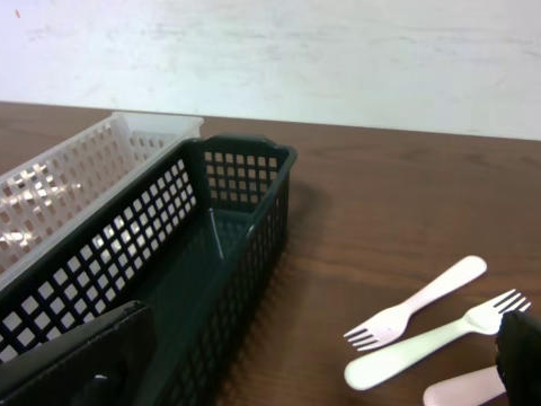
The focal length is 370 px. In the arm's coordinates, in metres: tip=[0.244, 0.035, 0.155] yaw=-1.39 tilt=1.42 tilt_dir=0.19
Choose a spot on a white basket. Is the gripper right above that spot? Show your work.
White basket: at (29, 206)
Going straight down, the gripper lands: below the image
Offset right in the image ≈ -0.286 m
Offset up in the image ≈ 0.221 m
Image right, in the arm's axes = (cos(yaw), sin(yaw)) = (cos(-1.39), sin(-1.39)) = (0.180, -0.984)
Image up, in the arm's axes = (-sin(yaw), cos(yaw)) = (0.984, 0.180)
Move = offset right × image right + offset up × image up = -0.286 × (0.180, -0.984) + 0.221 × (0.984, 0.180) = (0.166, 0.321) m
Target = tip + move = (0.244, 0.035) + (0.166, 0.321) = (0.410, 0.356) m
Length of the move = √(0.166² + 0.321²) = 0.361 m
Lined up (within 0.02 m)? 0.361 ≥ 0.02, so no
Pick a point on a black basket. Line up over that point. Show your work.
Black basket: at (175, 248)
Going straight down, the gripper lands: below the image
Offset right in the image ≈ -0.160 m
Offset up in the image ≈ 0.217 m
Image right, in the arm's axes = (cos(yaw), sin(yaw)) = (cos(-1.39), sin(-1.39)) = (0.180, -0.984)
Image up, in the arm's axes = (-sin(yaw), cos(yaw)) = (0.984, 0.180)
Move = offset right × image right + offset up × image up = -0.160 × (0.180, -0.984) + 0.217 × (0.984, 0.180) = (0.185, 0.197) m
Target = tip + move = (0.244, 0.035) + (0.185, 0.197) = (0.429, 0.232) m
Length of the move = √(0.185² + 0.197²) = 0.270 m
Lined up before the move (within 0.02 m)? 0.270 ≥ 0.02, so no
